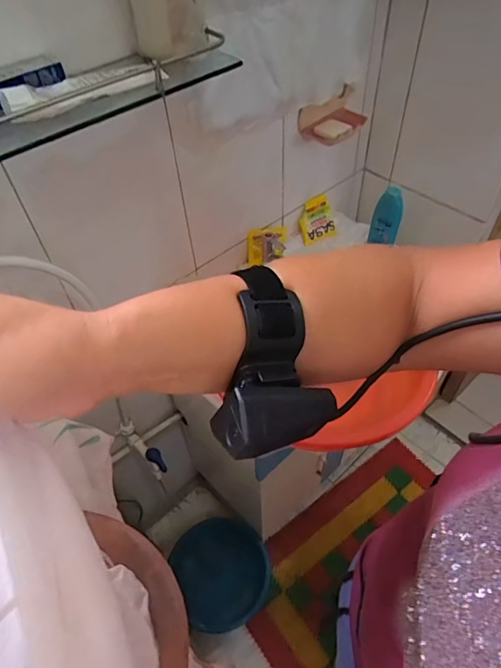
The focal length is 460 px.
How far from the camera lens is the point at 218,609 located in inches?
44.85

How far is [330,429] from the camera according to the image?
2.056ft

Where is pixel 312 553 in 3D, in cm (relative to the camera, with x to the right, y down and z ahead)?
(18.0, 63.3, 130.8)

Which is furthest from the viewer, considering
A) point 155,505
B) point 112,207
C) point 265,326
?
point 155,505

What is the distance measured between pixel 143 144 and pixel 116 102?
6.23 inches

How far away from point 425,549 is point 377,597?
105 millimetres

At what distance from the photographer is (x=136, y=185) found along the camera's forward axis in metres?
0.757

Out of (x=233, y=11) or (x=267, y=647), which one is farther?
(x=267, y=647)

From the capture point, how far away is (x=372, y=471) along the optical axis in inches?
56.83

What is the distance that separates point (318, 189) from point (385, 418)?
0.662 m

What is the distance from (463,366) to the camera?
303 millimetres

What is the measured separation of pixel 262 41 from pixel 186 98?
0.158 metres

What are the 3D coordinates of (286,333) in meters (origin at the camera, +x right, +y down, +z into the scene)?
(0.020, 0.000, 0.248)

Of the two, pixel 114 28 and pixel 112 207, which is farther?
pixel 112 207

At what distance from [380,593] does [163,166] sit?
0.648m

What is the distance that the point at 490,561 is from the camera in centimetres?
24.8

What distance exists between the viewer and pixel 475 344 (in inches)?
10.95

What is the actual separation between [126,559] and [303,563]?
99.4 cm

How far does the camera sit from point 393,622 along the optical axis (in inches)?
13.22

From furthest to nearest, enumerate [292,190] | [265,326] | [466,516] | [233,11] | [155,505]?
[155,505]
[292,190]
[233,11]
[466,516]
[265,326]

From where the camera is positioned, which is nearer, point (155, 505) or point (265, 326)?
point (265, 326)

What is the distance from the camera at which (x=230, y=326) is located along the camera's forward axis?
0.772 ft

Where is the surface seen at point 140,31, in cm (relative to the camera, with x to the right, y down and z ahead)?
(-13.9, -38.3, 58.1)
